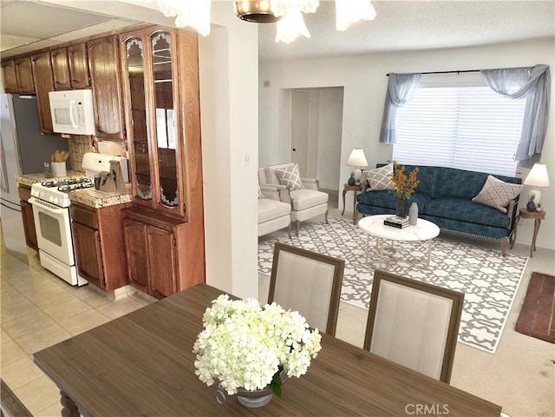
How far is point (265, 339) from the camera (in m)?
1.151
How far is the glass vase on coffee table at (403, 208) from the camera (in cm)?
438.3
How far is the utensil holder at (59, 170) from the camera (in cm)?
435.5
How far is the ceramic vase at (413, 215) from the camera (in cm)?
432.0
